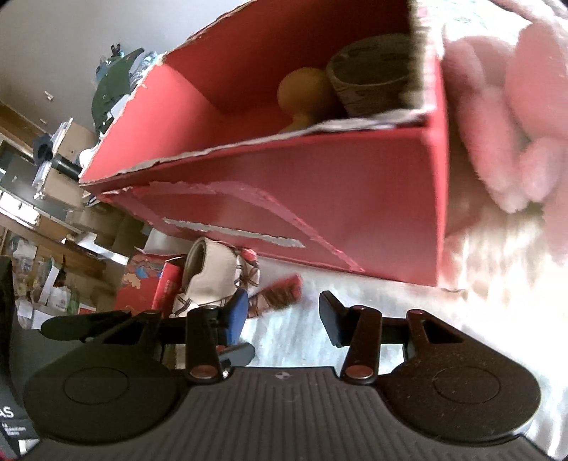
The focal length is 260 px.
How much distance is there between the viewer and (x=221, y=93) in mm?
268

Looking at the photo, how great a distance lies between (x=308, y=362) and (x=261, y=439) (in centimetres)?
11.9

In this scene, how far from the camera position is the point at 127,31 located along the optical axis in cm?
51.0

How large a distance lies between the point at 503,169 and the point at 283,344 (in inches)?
6.13

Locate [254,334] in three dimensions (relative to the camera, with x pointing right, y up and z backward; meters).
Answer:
(-0.020, -0.070, -0.171)

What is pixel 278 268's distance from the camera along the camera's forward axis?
0.583 ft

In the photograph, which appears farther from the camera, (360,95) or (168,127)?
(168,127)

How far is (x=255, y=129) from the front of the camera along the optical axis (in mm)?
253

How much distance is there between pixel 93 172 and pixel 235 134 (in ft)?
0.503

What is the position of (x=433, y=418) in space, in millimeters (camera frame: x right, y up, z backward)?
(30, -37, -36)

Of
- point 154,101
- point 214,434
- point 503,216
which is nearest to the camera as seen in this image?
point 214,434

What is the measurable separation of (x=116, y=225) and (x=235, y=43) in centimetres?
101.9

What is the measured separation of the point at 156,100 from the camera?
23.4 centimetres

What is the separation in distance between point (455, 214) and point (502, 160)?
0.181 ft

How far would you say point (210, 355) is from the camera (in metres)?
0.063

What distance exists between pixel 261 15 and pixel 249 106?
0.394 ft

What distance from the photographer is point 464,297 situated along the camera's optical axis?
0.386 ft

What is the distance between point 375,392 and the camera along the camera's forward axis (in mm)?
47

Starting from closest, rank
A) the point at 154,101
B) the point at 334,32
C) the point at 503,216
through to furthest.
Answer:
the point at 503,216 < the point at 334,32 < the point at 154,101

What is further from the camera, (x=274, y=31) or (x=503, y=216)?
(x=274, y=31)

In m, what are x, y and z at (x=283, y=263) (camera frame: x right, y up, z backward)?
(0.000, -0.021, -0.177)

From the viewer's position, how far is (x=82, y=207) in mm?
801

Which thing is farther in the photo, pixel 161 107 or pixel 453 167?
pixel 161 107
